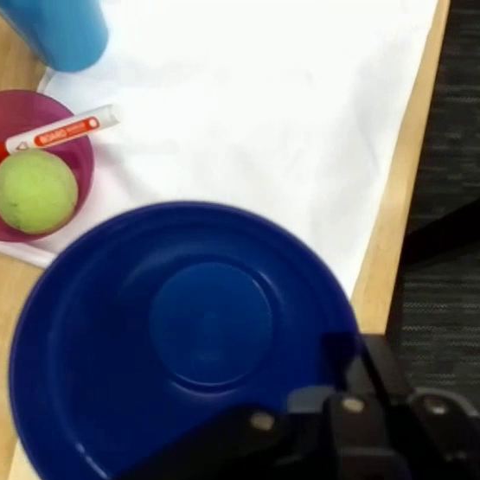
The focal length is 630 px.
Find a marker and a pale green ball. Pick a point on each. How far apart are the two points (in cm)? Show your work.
Marker: pixel (78, 126), depth ≈ 47.2 cm
Pale green ball: pixel (32, 178), depth ≈ 47.3 cm
Difference across the image ≈ 5.2 cm
Depth difference = 47.3 − 47.2 = 0.1 cm
Straight-line distance = √(difference across the image² + depth difference²) = √(5.2² + 0.1²) = 5.2 cm
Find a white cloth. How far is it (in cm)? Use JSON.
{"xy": [255, 85], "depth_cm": 54.8}
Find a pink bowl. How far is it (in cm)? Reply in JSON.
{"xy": [5, 113], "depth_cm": 50.4}
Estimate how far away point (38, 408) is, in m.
0.182
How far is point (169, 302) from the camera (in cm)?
20.6
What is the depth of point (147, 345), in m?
0.206
